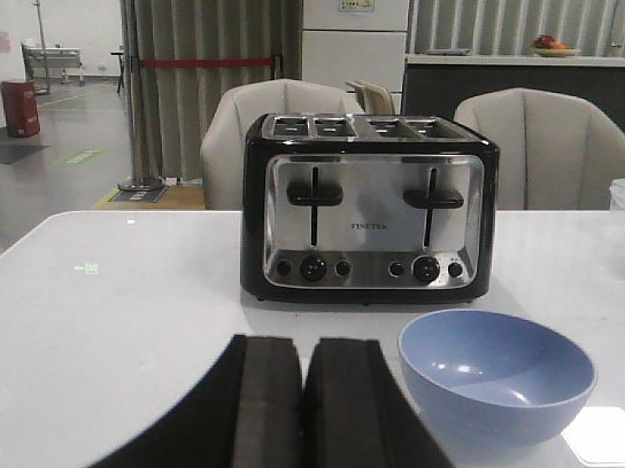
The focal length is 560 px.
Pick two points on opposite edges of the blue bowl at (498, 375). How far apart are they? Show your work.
Physical span ≈ 13.0 cm
Opposite edges: (400, 352), (587, 399)
Apparent span = √((587 - 400)² + (399 - 352)²) = 193 px
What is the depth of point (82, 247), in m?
0.759
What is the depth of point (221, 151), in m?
1.431
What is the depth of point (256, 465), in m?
0.078
